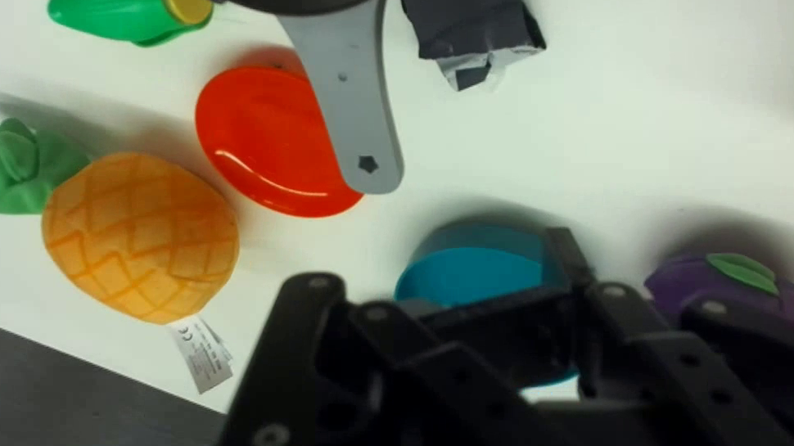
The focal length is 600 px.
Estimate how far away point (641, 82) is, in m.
0.250
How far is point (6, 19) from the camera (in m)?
0.320
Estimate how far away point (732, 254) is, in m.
0.290
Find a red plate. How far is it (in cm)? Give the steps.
Position in the image: (261, 140)
Endpoints: (232, 68), (304, 218)
Size in the image = sqrt((304 - 232)^2 + (218 - 68)^2) = 166 px
Actual size ≈ 9.0 cm
Depth = focal length * actual size / size in the image = 600 * 9.0 / 166 = 32.5 cm
